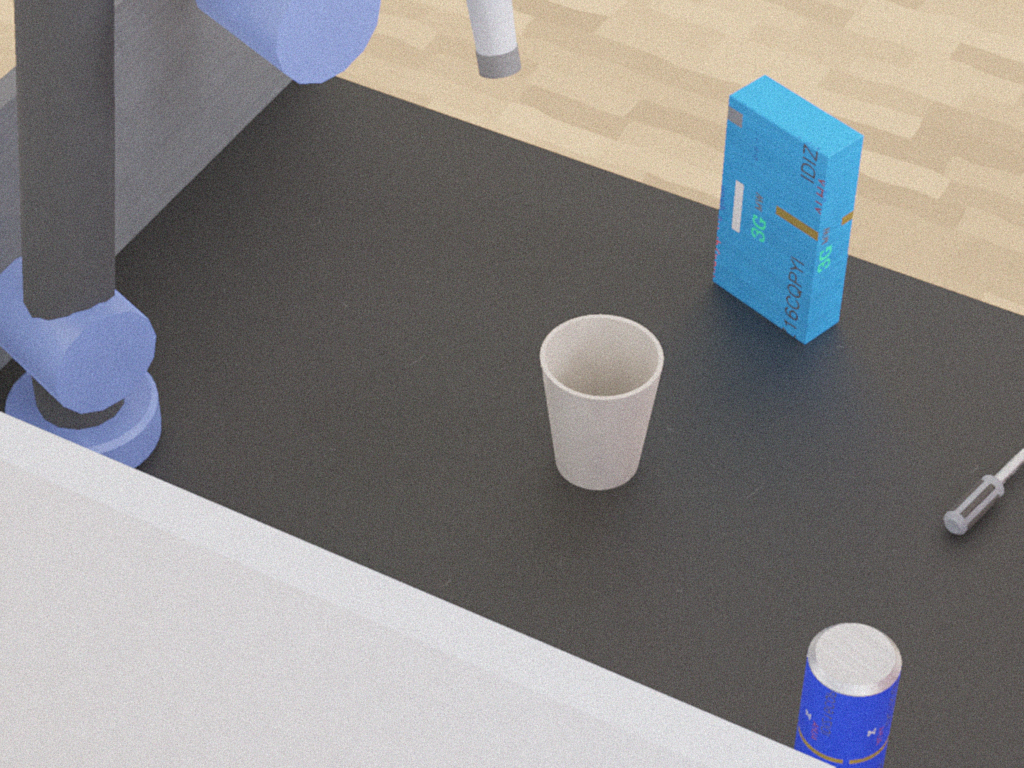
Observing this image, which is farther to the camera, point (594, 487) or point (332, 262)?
point (332, 262)

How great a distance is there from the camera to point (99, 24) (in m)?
1.461

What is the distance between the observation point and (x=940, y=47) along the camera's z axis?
3.398 metres

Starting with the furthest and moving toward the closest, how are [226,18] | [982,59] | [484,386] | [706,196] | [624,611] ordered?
1. [982,59]
2. [706,196]
3. [484,386]
4. [624,611]
5. [226,18]

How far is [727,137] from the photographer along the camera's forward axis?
172.2 cm

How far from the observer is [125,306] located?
5.252 feet

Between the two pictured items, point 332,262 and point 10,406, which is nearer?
point 10,406

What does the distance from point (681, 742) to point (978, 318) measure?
1.023 meters

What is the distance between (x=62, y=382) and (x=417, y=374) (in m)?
0.272

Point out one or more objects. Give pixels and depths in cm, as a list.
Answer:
- cup [600,424]: 161.0 cm
- box [786,207]: 171.0 cm

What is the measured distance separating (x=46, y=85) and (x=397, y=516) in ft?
1.238

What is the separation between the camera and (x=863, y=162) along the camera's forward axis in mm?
3217

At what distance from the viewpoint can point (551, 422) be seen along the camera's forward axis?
1.645 metres

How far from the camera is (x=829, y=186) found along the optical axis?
5.485ft

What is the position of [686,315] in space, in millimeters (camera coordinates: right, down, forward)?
(127, -50, 1792)

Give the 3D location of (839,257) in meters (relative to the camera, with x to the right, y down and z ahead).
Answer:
(0.231, -0.089, 1.736)

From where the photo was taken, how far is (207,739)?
0.971 meters

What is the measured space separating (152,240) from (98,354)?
10.38 inches
